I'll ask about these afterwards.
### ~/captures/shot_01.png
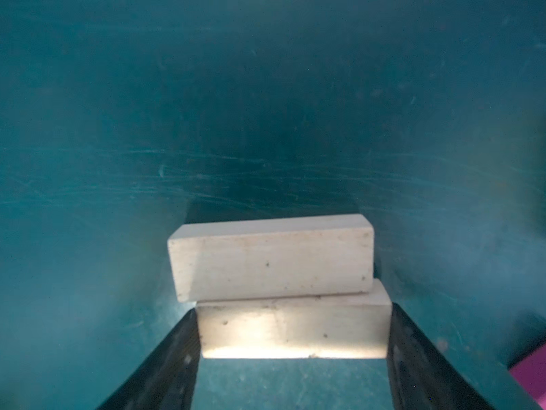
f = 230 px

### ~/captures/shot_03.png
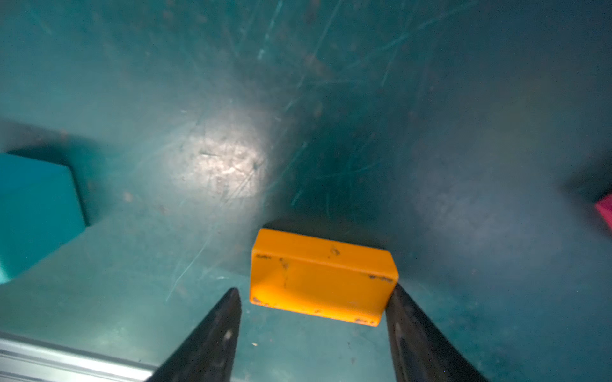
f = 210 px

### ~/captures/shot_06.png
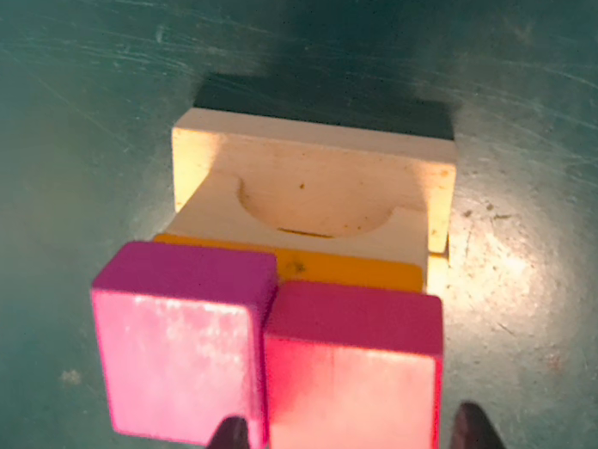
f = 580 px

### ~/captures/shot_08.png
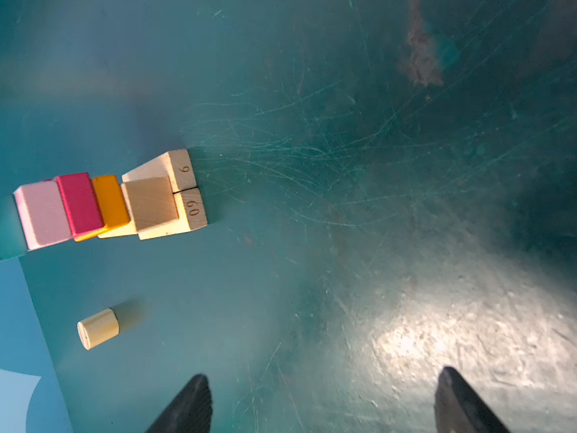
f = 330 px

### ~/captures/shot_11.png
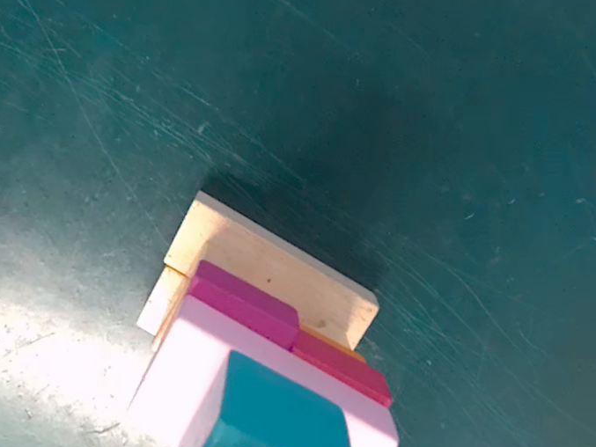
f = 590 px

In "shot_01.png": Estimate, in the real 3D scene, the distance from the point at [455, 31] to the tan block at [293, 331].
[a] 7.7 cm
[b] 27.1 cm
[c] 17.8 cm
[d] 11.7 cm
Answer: [d] 11.7 cm
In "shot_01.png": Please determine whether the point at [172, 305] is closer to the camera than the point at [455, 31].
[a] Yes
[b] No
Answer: [b] No
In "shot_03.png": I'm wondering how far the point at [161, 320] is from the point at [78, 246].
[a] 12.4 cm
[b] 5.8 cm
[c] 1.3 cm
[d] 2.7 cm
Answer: [b] 5.8 cm
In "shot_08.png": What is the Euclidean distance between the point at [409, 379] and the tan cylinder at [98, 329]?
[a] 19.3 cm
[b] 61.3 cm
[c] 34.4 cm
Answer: [c] 34.4 cm
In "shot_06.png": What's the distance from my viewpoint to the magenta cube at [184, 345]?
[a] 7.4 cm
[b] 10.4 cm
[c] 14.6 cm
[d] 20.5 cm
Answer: [b] 10.4 cm
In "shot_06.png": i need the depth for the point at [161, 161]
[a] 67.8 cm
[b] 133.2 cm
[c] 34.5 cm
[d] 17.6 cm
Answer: [d] 17.6 cm
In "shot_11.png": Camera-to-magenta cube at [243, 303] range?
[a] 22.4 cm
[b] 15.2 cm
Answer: [b] 15.2 cm
